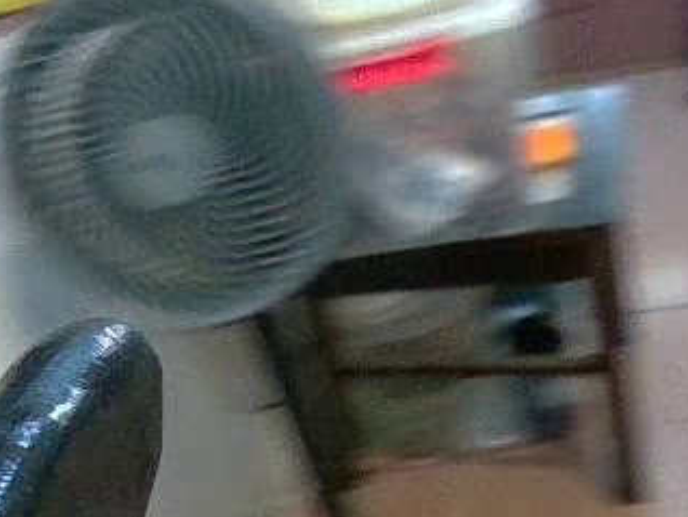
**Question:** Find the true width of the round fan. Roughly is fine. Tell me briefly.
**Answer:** It's about 237 millimeters across.

